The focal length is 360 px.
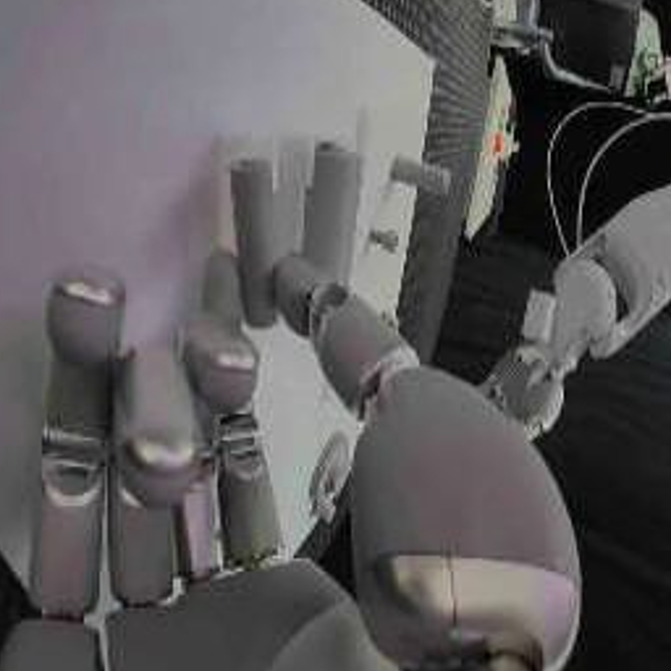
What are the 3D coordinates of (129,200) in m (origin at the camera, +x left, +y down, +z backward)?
(0.061, -0.034, -0.092)

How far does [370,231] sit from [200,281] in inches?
5.95

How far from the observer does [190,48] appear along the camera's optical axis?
0.09 m

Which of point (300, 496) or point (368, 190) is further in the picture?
point (300, 496)

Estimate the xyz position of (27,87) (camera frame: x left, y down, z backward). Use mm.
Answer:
(71, -50, -55)

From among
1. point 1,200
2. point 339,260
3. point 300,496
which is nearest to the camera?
point 1,200

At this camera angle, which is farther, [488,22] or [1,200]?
[488,22]

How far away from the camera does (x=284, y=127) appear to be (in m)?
0.15

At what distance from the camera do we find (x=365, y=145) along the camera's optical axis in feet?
0.70

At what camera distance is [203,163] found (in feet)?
0.37

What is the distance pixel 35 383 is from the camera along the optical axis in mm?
77

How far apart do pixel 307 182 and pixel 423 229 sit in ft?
0.90

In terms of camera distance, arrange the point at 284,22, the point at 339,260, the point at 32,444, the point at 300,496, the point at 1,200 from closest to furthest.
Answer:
the point at 1,200
the point at 32,444
the point at 284,22
the point at 339,260
the point at 300,496

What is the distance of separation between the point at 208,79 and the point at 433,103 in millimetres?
295

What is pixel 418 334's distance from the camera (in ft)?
1.83

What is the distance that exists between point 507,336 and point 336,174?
5.477 ft

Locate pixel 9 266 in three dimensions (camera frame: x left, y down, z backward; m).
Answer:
(0.081, -0.016, -0.063)

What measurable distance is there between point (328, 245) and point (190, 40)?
0.297 ft

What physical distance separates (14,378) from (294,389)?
0.552ft

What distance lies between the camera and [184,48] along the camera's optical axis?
92 millimetres

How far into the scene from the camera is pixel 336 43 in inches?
6.35

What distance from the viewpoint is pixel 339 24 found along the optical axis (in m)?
0.16

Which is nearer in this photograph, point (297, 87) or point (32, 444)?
point (32, 444)
